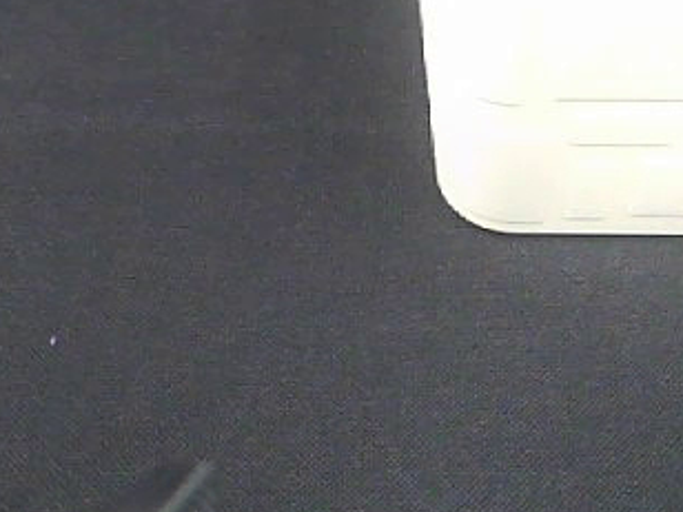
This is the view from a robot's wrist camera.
Okay, the surface at 242,502 versus the surface at 72,38: which one's closer to the camera? -> The surface at 242,502
Along the viewing direction, how far away is the surface at 544,76? -> Approximately 36.9 cm
In this picture, how far from the camera is the surface at 571,56? -> Approximately 36.0 cm
Which one is less deep in the scene, the surface at 131,275 or the surface at 231,495? -> The surface at 231,495
